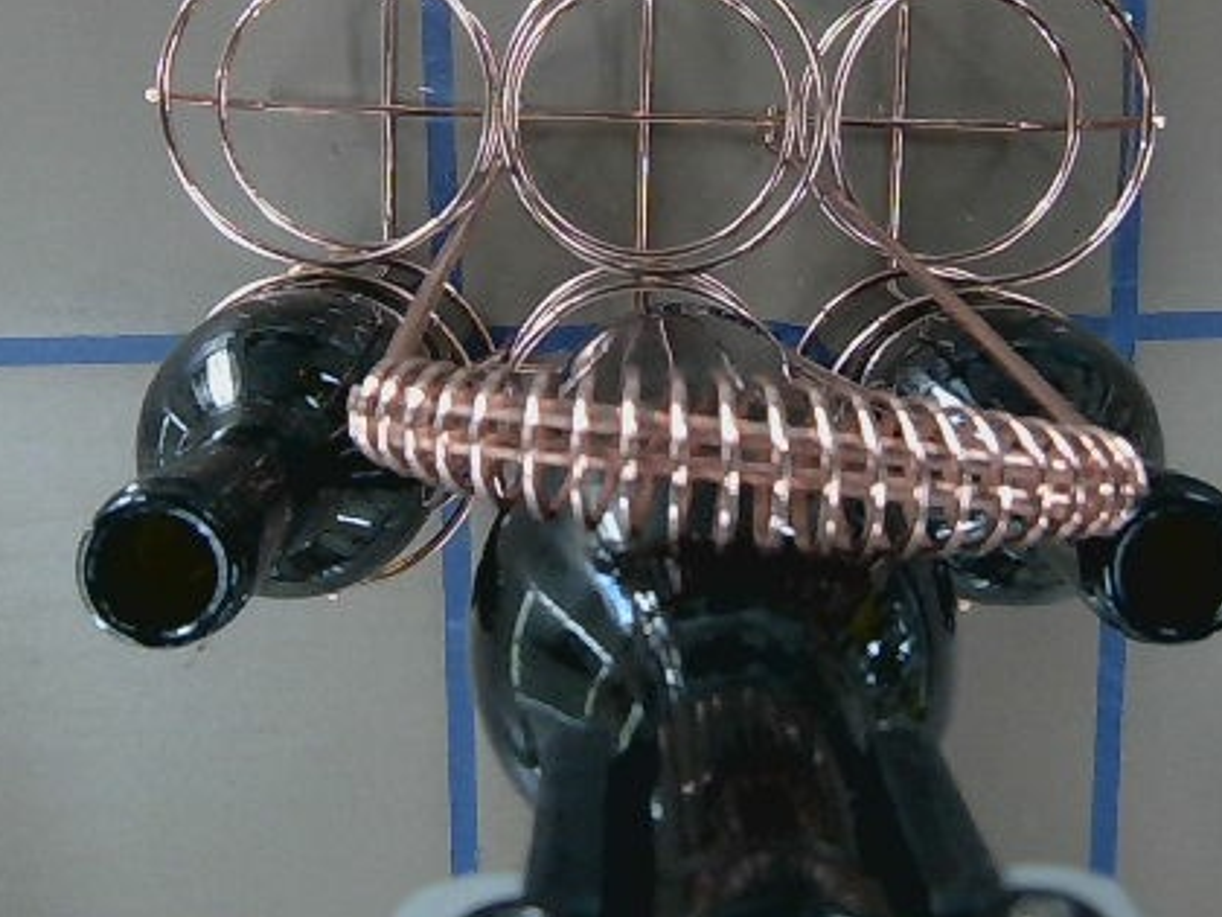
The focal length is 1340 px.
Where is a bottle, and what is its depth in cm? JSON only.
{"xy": [254, 502], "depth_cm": 23.4}
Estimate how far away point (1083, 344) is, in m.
0.313
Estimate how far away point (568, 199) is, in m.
0.465
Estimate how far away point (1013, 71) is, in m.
0.462
